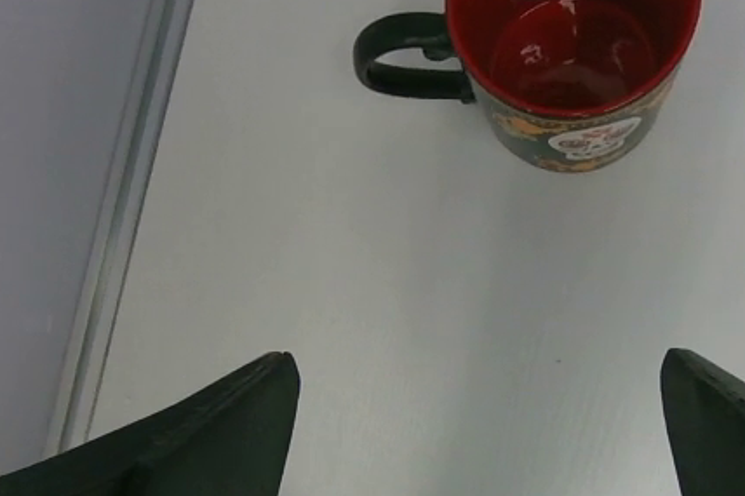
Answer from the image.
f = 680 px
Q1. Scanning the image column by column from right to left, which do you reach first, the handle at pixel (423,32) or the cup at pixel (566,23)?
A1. the cup

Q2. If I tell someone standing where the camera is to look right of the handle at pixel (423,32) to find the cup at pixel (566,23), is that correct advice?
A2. yes

